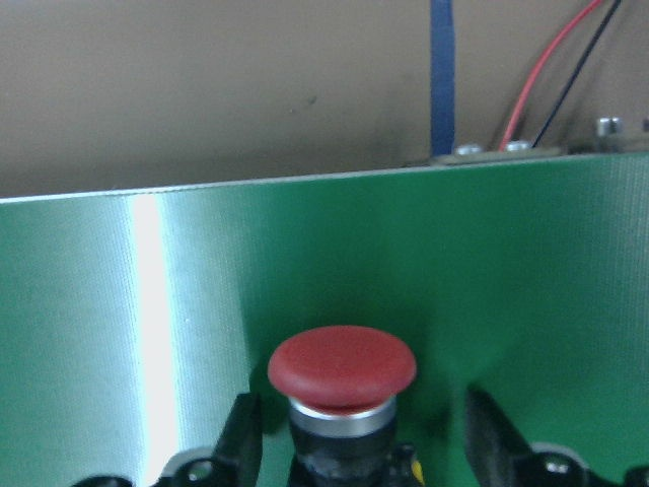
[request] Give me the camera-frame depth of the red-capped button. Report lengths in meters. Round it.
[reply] 0.12
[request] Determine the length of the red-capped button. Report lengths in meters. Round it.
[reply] 0.04
